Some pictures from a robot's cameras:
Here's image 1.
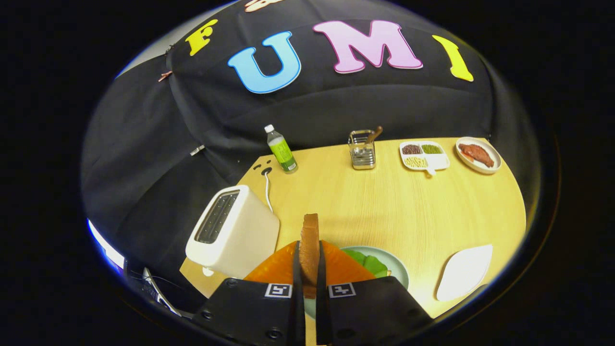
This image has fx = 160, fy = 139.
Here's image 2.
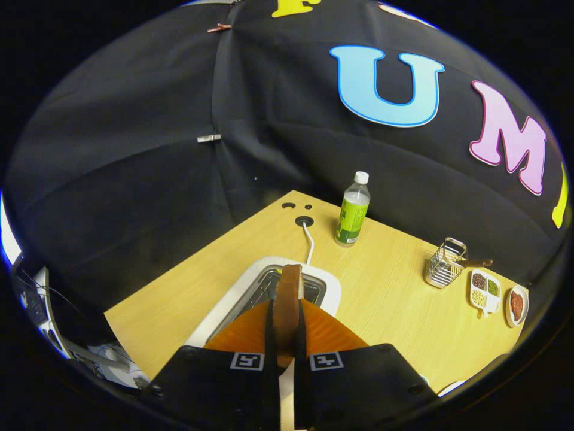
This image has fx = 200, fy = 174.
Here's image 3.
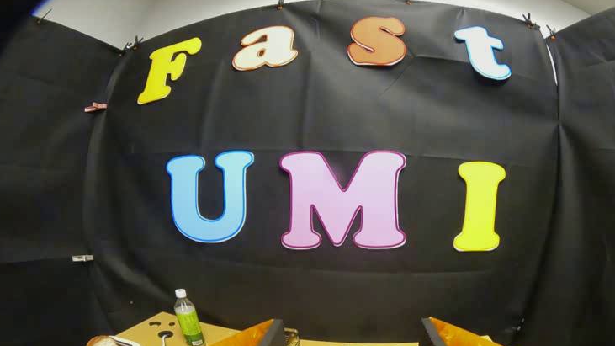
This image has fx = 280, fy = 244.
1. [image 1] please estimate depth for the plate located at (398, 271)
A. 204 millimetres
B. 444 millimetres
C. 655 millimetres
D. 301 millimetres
A
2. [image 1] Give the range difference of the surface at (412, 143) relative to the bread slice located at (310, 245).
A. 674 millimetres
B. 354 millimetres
B
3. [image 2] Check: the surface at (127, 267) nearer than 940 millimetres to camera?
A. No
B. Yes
B
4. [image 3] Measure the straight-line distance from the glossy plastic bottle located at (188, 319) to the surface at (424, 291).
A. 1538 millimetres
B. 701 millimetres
B
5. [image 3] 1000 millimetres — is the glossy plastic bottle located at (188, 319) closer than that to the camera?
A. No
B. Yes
B
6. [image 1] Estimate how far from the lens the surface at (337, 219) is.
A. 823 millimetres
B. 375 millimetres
B
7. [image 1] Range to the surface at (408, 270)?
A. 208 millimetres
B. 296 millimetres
A
